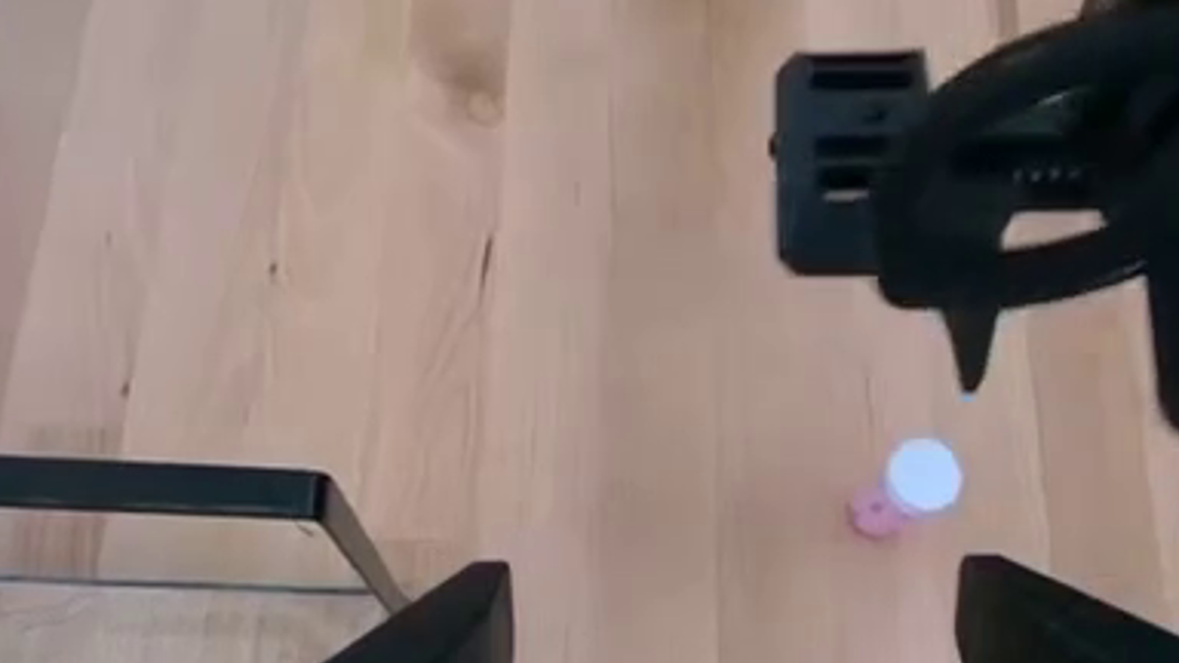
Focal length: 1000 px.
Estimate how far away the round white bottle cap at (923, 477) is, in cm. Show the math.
Physical span ≈ 2.8 cm
Edges: (885, 477), (962, 477)
Span in pixels = 962 − 885 = 77 px
Depth = focal length × physical span ÷ span in pixels = 1000 × 2.8 ÷ 77 = 36.4 cm
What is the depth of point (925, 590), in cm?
40.3
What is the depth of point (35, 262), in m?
0.41
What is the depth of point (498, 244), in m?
0.43
